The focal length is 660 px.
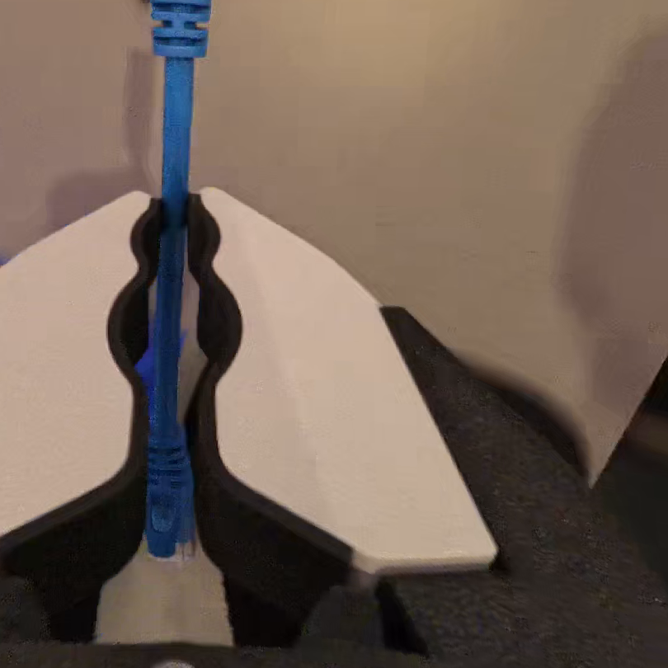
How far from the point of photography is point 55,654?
53mm

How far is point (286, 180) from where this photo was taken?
299mm

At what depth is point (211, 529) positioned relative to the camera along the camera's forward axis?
79 mm

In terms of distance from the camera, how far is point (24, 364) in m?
0.079

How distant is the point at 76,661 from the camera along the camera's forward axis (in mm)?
53

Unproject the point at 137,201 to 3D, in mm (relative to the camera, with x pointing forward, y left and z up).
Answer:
(114, 36, 24)

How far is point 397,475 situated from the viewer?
0.078m

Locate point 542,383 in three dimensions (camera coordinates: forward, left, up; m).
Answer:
(0.349, -0.092, -0.020)

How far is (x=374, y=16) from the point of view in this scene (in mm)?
279

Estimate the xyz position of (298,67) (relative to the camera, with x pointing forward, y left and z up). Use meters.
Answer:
(0.282, 0.016, 0.118)

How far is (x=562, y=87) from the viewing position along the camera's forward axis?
0.986 feet

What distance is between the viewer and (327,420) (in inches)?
3.23
